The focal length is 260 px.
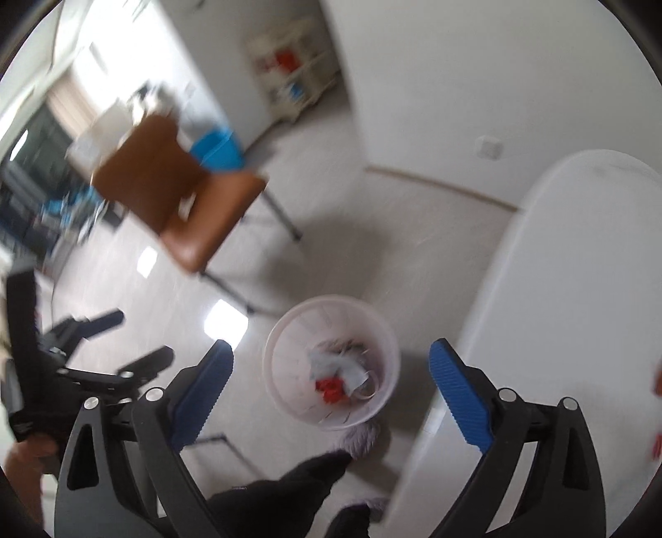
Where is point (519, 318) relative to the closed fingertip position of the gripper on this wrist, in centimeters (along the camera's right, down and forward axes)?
(17.9, 0.8, 6.3)

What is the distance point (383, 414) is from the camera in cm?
81.2

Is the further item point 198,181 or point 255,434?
point 198,181

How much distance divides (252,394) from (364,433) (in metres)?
0.499

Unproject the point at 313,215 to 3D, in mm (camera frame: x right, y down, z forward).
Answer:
(-89, -295, 1309)

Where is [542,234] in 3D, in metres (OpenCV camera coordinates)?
(0.245, -0.043, 0.219)

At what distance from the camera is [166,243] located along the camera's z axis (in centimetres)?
86.8

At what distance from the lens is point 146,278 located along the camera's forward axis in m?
1.495

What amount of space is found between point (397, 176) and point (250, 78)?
4.548ft

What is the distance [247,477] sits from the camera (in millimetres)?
789

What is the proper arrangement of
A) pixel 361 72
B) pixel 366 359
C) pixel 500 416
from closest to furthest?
pixel 500 416
pixel 366 359
pixel 361 72

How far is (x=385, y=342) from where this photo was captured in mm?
479

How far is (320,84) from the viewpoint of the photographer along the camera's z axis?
75.22 inches

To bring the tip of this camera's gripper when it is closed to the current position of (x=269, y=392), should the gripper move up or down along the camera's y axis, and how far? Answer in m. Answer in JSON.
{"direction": "down", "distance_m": 0.186}

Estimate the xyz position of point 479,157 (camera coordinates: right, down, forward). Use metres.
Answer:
(0.656, -0.505, 0.912)

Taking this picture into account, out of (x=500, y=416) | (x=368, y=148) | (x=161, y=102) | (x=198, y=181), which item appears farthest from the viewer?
(x=161, y=102)

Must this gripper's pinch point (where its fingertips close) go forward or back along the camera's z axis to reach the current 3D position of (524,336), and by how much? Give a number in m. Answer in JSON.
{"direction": "forward", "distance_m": 0.055}

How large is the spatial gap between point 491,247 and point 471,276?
18.9 centimetres

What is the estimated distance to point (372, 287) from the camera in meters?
1.054

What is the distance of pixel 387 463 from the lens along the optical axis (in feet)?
2.356

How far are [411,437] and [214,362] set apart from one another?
0.920 metres

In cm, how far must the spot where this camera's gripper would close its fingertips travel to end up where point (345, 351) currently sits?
53.5

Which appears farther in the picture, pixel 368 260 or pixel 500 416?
pixel 368 260

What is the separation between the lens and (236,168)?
166.1 cm

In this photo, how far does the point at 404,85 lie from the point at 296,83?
130.5cm

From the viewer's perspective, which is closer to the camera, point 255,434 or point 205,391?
point 205,391

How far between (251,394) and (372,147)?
1.320 m
